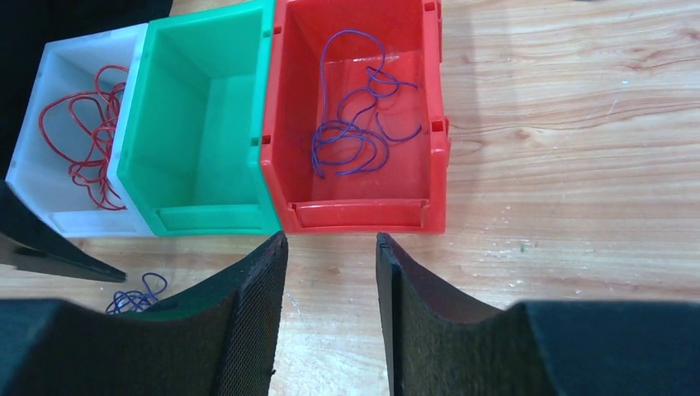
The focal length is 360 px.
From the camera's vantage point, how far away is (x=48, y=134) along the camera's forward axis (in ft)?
1.068

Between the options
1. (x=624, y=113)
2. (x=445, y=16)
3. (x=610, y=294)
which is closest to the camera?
(x=610, y=294)

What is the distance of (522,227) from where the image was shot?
10.18 inches

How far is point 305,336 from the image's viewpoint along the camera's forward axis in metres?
0.279

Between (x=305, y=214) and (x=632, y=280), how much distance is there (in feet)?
0.740

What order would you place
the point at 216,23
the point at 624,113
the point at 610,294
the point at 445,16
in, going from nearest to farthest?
the point at 610,294 → the point at 624,113 → the point at 216,23 → the point at 445,16

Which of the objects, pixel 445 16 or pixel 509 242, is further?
pixel 445 16

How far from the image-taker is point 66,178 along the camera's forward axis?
0.340 metres

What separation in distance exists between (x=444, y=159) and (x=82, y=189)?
35.5 cm

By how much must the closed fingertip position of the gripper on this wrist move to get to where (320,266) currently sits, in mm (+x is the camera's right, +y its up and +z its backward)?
(-15, -38, -142)

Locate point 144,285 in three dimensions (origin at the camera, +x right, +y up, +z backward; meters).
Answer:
(-0.189, -0.084, -0.331)

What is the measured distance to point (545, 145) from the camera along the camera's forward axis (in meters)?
0.269

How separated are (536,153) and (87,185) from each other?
16.50 inches

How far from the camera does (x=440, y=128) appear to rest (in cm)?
21.5

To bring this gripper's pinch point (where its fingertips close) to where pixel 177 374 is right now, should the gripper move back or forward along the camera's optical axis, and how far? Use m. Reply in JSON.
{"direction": "back", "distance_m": 0.094}

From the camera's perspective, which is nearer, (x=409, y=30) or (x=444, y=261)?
(x=444, y=261)

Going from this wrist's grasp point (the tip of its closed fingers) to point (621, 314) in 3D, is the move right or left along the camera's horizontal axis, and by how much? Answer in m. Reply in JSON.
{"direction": "right", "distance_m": 0.032}

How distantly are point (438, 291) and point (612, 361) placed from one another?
0.183 feet

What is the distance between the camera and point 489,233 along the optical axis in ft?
0.865

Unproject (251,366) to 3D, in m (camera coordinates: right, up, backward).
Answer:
(-0.023, -0.041, -0.085)

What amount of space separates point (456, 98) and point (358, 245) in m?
0.148

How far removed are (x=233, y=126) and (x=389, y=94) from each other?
155 millimetres

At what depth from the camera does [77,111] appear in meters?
0.352

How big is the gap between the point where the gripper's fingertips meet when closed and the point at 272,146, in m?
0.112

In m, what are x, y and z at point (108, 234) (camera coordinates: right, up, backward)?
(-0.215, -0.035, -0.318)

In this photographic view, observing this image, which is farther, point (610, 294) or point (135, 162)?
point (135, 162)

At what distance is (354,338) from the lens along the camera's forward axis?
0.269 metres
